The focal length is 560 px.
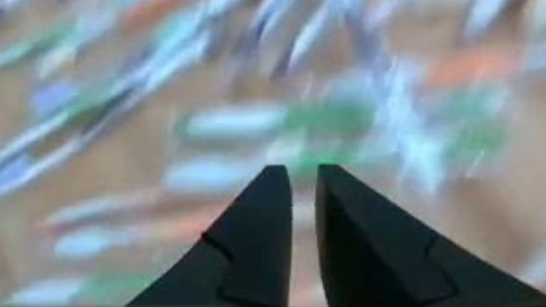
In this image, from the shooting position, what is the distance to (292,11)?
1.112ft

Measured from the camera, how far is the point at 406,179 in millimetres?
309

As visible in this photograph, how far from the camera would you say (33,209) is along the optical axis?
359mm

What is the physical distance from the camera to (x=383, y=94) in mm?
316

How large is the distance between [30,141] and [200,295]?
0.342 m

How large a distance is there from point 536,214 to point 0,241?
0.315 meters

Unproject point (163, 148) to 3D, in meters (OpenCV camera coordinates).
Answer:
(-0.067, -0.004, 0.345)

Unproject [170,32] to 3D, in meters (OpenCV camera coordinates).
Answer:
(-0.065, -0.077, 0.353)

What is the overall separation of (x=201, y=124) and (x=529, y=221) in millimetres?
187

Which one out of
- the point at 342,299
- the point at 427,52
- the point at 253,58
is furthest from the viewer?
the point at 253,58

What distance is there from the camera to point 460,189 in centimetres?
30.2

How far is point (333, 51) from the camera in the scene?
330 mm

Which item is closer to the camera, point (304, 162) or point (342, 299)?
point (342, 299)

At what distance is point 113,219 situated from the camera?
34.5cm

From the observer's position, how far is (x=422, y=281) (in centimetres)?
6.5

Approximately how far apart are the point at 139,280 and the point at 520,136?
226 mm

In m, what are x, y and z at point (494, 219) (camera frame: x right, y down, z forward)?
(0.113, 0.033, 0.296)

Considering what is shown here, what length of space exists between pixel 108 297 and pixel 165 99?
0.122 meters

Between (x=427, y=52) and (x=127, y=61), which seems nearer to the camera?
(x=427, y=52)

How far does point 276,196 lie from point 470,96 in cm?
23.9

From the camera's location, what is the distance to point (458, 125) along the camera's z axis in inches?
11.91

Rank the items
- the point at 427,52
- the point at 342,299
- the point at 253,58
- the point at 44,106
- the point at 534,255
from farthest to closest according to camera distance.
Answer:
the point at 44,106 > the point at 253,58 > the point at 427,52 > the point at 534,255 > the point at 342,299
